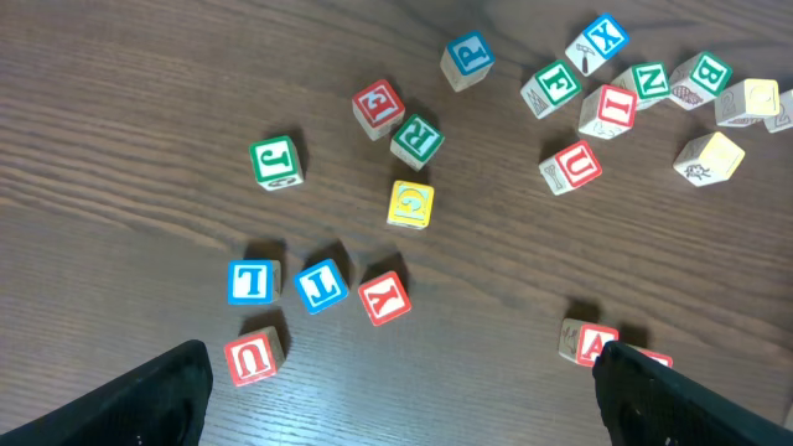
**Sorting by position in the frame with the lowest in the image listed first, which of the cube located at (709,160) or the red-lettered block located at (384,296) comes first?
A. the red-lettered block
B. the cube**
A. the red-lettered block

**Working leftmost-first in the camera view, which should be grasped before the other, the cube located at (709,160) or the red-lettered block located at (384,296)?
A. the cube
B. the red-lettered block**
B. the red-lettered block

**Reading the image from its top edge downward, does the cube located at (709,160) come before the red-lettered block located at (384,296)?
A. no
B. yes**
B. yes

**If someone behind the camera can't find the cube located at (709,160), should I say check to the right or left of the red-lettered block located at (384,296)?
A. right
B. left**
A. right

